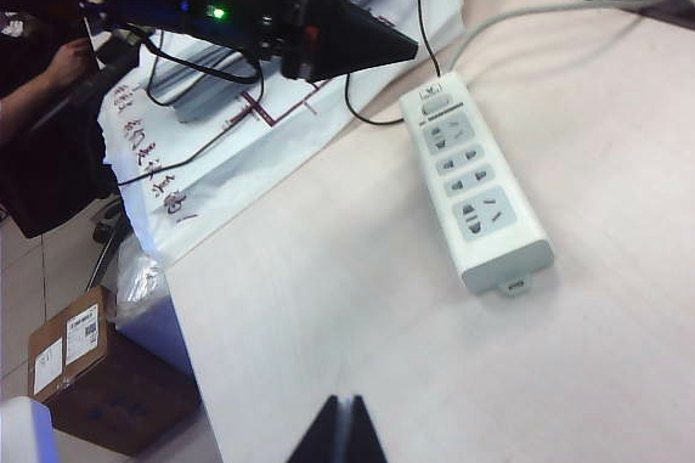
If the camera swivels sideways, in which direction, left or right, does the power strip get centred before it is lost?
right
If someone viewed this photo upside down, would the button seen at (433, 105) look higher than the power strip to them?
no
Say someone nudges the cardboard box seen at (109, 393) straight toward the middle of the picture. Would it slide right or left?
right
